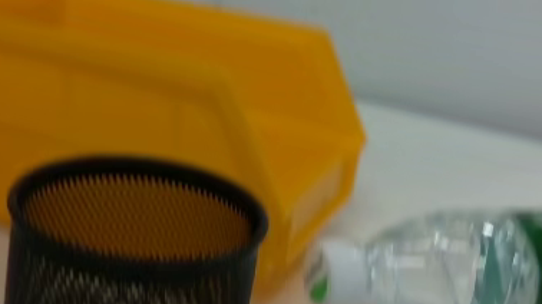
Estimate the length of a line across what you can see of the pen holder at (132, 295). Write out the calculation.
Physical size ~ 7.4 cm
Endpoints: (5, 288), (249, 302)
Size in pixels = sqrt((249 - 5)**2 + (302 - 288)**2) = 244 px
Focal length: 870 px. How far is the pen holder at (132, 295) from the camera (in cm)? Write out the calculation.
Distance from the camera = focal length * physical size / size in pixels = 870 * 7.4 / 244 = 26.4 cm
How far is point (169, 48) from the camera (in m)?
0.530
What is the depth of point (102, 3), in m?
0.547
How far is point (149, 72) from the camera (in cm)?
39.7
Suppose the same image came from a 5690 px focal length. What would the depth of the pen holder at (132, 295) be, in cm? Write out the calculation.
Distance from the camera = focal length * physical size / size in pixels = 5690 * 7.4 / 244 = 172.6 cm
